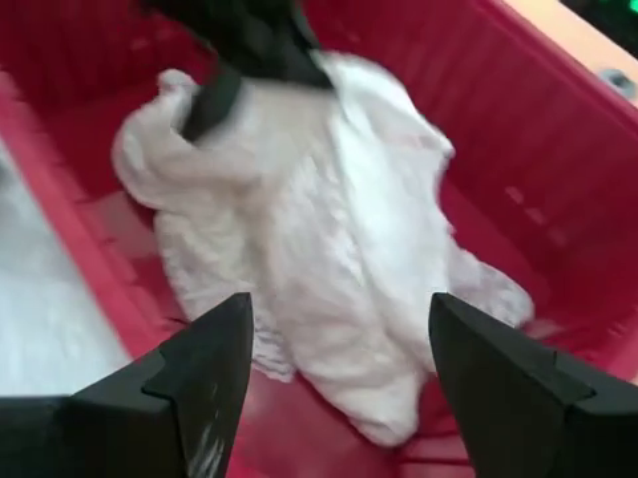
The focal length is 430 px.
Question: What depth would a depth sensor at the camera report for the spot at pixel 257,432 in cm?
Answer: 40.3 cm

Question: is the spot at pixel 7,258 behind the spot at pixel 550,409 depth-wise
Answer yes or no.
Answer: yes

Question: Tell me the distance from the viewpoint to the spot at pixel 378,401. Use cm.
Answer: 40.8 cm

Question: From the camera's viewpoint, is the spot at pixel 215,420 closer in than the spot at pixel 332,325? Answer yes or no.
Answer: yes

